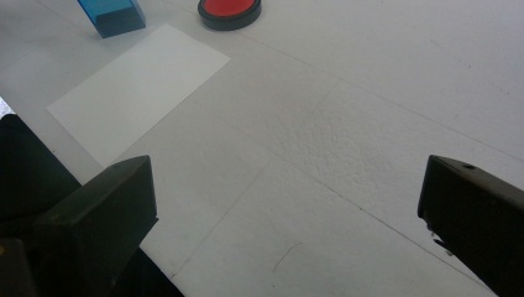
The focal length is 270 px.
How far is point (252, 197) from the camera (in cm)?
18.6
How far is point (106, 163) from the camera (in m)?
0.213
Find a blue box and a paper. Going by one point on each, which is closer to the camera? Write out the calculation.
Blue box: at (116, 17), depth ≈ 28.2 cm
Paper: at (114, 108), depth ≈ 24.2 cm
Depths: 24.2 < 28.2
Answer: paper
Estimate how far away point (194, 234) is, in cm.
17.7
